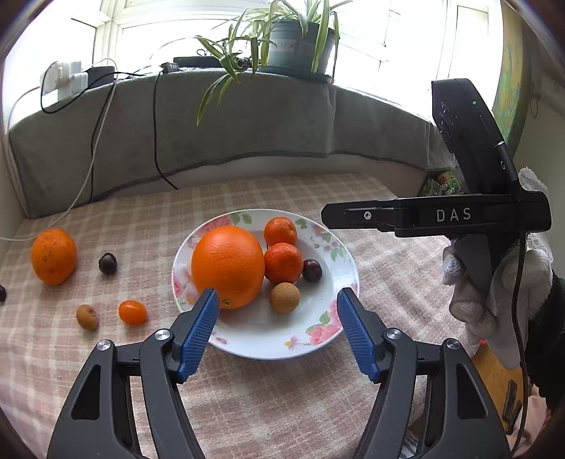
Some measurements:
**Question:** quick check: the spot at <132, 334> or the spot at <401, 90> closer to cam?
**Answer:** the spot at <132, 334>

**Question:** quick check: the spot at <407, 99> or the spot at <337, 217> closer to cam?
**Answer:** the spot at <337, 217>

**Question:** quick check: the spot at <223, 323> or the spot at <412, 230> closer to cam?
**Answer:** the spot at <412, 230>

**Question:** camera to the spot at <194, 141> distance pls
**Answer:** 31.6 centimetres

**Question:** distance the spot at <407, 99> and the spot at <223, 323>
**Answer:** 189.2 centimetres

